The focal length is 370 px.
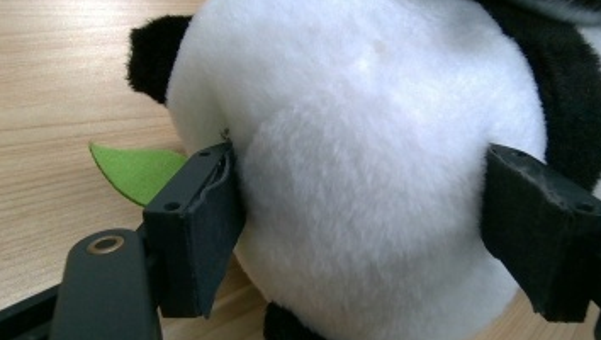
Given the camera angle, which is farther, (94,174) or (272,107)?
(94,174)

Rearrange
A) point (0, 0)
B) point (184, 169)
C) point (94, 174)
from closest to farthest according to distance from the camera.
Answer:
point (184, 169) → point (94, 174) → point (0, 0)

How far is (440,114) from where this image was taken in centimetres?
9.5

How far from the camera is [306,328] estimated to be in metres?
0.09

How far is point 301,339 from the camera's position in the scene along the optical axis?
3.52 inches

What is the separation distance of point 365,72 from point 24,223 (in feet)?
0.43

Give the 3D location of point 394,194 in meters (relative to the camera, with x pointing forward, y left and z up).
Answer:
(0.091, -0.023, -0.006)

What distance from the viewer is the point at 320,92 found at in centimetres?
9.4

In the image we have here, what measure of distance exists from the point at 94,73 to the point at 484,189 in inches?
7.20

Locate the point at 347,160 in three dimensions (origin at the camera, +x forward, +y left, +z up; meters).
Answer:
(0.091, -0.012, 0.002)

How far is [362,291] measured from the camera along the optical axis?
95mm

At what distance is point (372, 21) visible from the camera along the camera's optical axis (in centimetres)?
9.9

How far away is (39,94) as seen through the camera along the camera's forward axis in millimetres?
168

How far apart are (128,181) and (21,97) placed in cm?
6.1

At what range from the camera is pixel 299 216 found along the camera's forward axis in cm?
8.3

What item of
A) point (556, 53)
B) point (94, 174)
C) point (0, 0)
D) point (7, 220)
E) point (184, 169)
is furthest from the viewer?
point (0, 0)

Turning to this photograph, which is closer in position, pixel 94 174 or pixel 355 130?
pixel 355 130

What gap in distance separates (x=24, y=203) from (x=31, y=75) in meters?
0.07

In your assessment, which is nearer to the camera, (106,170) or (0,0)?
(106,170)

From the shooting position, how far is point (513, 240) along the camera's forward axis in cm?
7.7

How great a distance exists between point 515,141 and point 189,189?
0.08 metres

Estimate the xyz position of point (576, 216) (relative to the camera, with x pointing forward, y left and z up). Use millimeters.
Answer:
(61, -48, -8)

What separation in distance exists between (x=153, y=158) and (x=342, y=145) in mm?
108
